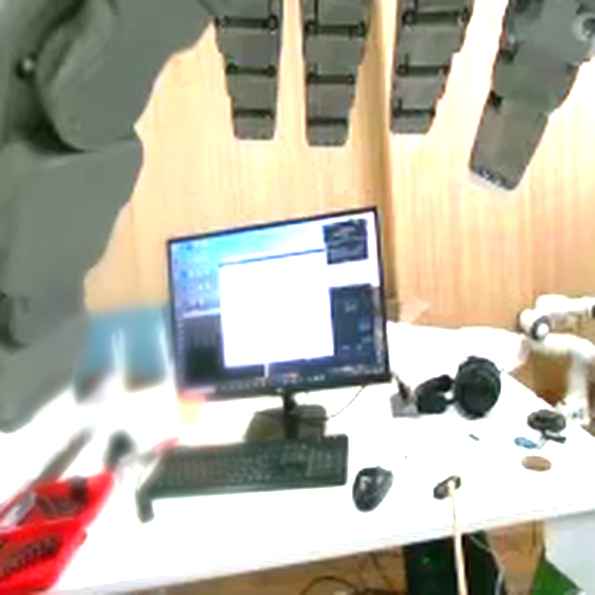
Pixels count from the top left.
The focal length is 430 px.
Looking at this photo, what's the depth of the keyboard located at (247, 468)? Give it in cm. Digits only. 92.1
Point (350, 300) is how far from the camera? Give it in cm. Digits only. 104.1
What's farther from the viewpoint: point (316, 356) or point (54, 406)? point (54, 406)
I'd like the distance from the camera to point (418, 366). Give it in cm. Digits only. 110.8
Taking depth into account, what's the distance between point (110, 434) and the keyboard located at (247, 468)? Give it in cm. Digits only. 41.1
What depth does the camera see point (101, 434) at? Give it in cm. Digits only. 112.4
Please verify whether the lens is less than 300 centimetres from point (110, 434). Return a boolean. True
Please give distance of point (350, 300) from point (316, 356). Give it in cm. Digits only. 13.3
